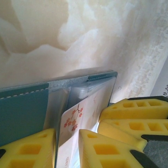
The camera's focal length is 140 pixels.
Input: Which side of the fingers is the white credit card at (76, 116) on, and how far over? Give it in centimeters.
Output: Right by 0.6 centimetres.
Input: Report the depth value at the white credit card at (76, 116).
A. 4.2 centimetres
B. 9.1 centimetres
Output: B
